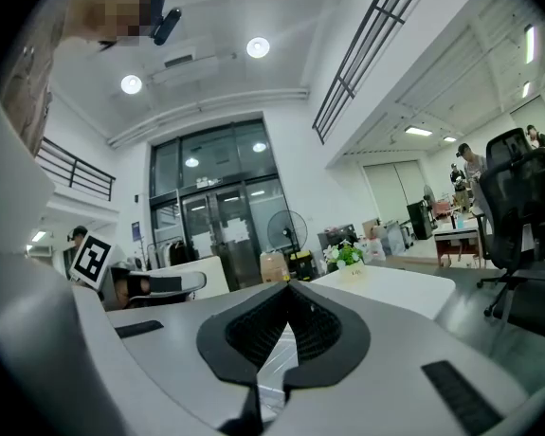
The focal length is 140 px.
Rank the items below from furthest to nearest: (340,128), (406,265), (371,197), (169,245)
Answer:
(371,197), (169,245), (340,128), (406,265)

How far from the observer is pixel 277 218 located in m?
3.209

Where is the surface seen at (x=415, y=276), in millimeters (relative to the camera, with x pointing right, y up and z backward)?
(493, -213, -341)

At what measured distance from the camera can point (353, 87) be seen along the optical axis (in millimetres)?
1683

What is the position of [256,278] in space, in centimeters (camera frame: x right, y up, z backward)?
(-37.9, -135.8, -313.3)

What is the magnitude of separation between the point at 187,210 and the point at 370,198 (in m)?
4.602

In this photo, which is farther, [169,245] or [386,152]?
[386,152]

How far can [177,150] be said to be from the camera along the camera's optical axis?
3423 mm

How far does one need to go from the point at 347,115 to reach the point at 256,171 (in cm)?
232.8

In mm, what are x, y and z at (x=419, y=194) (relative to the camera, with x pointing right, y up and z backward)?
(4926, 758, -3368)

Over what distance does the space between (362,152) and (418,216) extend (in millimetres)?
2279

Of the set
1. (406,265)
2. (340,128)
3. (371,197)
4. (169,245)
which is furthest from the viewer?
(371,197)

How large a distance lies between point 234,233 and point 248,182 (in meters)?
1.260

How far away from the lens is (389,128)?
7.182ft

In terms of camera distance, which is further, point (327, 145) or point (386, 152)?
point (386, 152)

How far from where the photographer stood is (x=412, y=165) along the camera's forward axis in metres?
3.528

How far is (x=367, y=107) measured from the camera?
4.948 ft

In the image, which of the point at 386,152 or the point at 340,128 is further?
the point at 386,152

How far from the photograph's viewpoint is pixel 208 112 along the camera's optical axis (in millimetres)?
3323

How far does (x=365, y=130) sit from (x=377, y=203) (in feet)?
6.985

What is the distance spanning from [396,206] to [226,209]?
4677mm

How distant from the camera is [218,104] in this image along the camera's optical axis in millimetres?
3135

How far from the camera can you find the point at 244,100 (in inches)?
127.74
